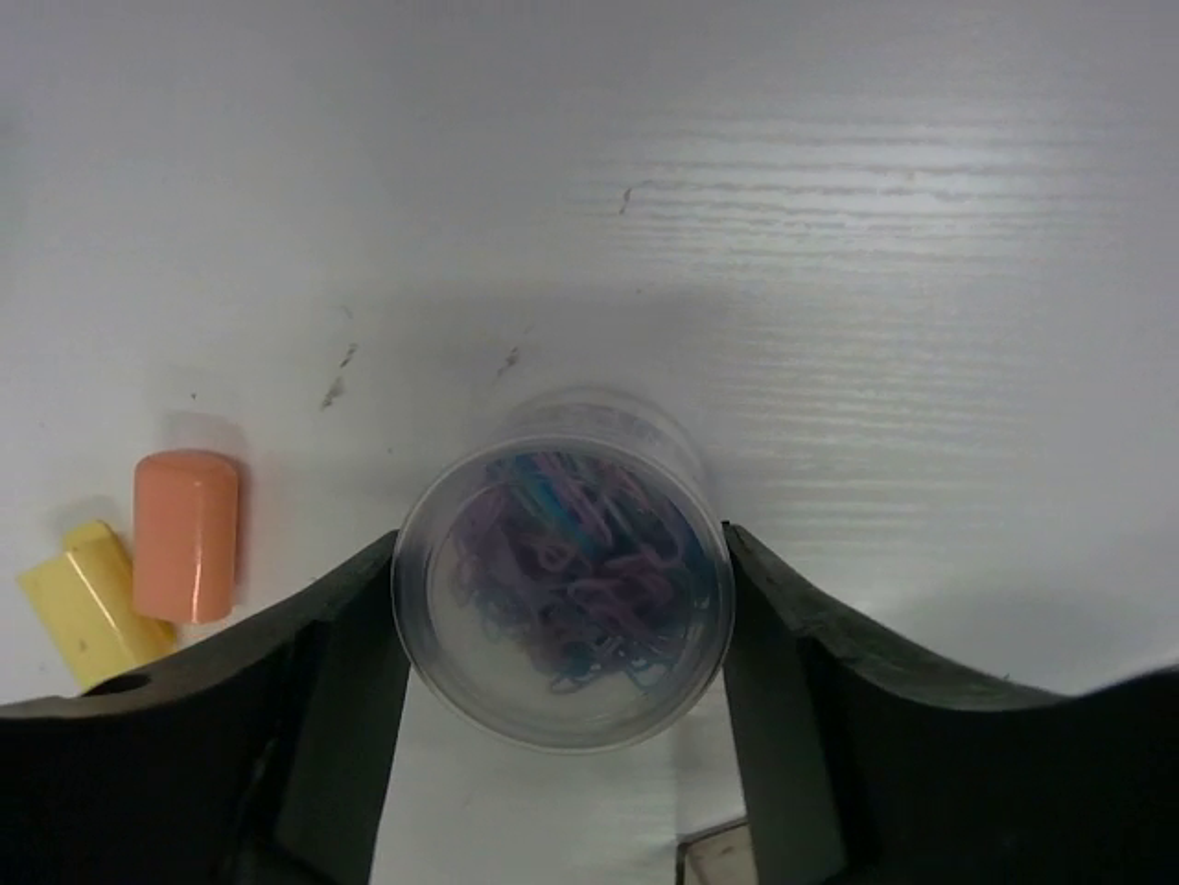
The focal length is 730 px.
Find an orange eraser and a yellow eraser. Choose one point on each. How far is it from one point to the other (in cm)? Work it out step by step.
Orange eraser: pixel (186, 489), depth ≈ 16.8 cm
Yellow eraser: pixel (80, 590), depth ≈ 17.8 cm
Difference across the image ≈ 4.1 cm
Depth difference = 17.8 − 16.8 = 1.0 cm
Total distance = √(difference across the image² + depth difference²) = √(4.1² + 1.0²) = 4.2 cm
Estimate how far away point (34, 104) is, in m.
0.17
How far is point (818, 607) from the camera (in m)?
0.10
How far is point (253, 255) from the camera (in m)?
0.17
